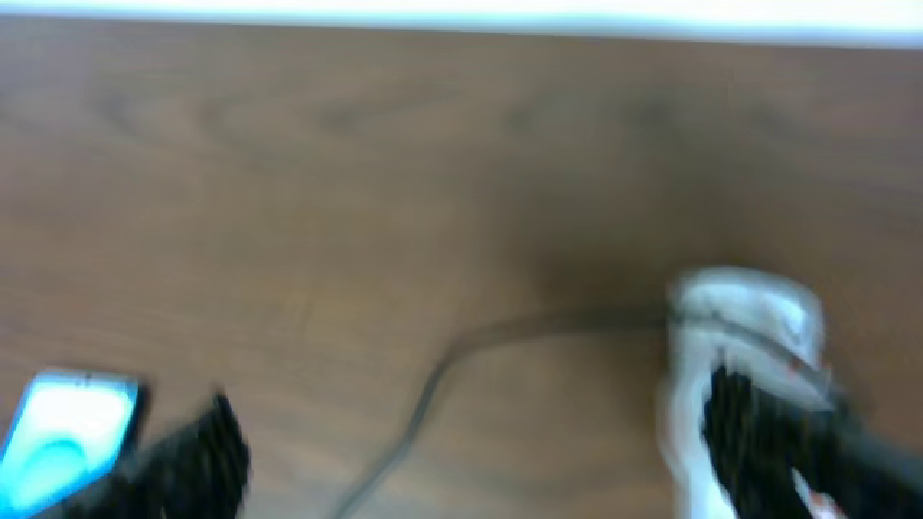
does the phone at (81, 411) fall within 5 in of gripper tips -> nope
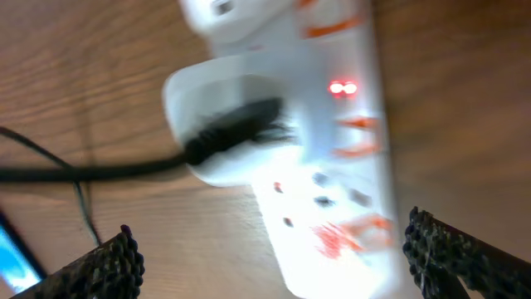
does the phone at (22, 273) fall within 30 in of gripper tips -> yep
